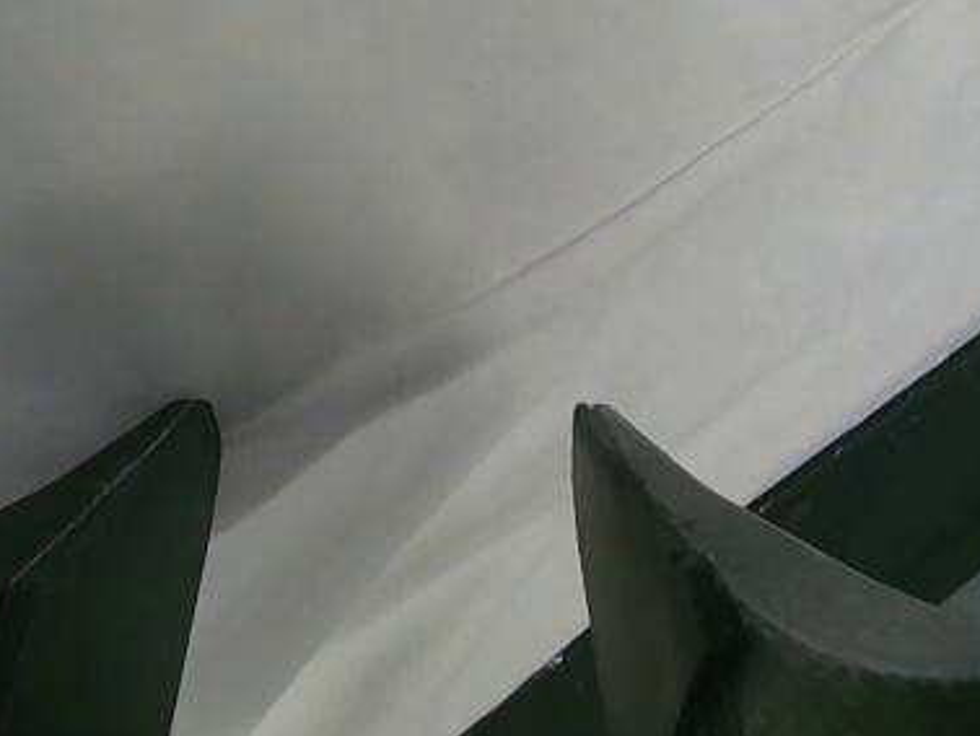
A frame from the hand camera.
- Please estimate how far the white cloth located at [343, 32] lies ahead of the gripper tips along its pointing axis. Answer in mm.
- 31 millimetres.
- What lateral offset separates the white cloth from the gripper's fingertips? Answer in mm.
- 5 millimetres left.
